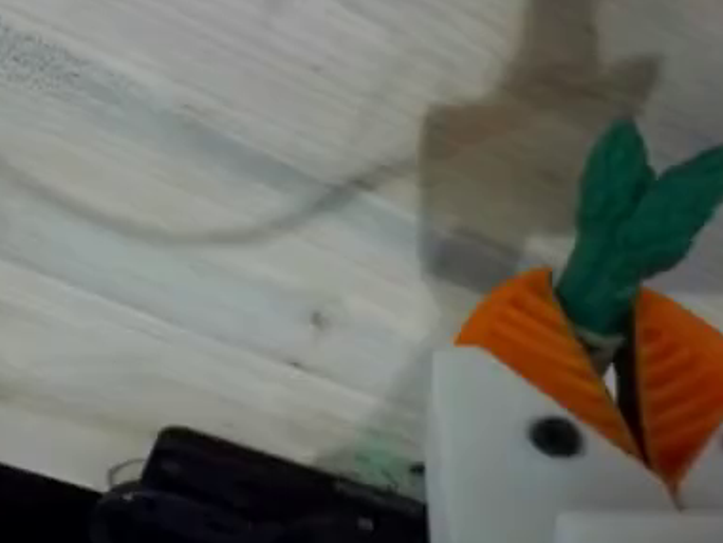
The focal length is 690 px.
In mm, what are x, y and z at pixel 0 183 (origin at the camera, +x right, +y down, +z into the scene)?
(-117, -29, 234)

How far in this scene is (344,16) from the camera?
0.603ft

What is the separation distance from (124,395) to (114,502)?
0.061m

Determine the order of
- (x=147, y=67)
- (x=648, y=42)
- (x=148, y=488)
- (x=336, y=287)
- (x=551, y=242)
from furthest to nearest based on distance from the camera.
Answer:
(x=148, y=488) > (x=336, y=287) > (x=551, y=242) > (x=147, y=67) > (x=648, y=42)

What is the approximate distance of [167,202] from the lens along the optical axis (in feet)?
0.759

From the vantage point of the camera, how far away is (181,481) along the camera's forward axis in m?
0.319

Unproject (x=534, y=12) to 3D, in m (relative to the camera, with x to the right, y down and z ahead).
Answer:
(0.045, -0.067, 0.177)

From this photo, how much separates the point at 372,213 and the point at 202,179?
0.055 m

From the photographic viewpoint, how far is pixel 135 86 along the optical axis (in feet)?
0.673

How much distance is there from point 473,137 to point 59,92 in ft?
0.401

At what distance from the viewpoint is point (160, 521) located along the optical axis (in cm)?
33.2

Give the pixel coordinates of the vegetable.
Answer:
(632,207)

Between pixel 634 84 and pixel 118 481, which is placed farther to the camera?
pixel 118 481

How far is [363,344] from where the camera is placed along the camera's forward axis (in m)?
0.264

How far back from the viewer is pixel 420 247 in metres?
0.231

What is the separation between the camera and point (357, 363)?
0.271 meters

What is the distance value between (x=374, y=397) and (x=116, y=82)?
0.152 metres

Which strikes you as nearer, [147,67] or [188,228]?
[147,67]
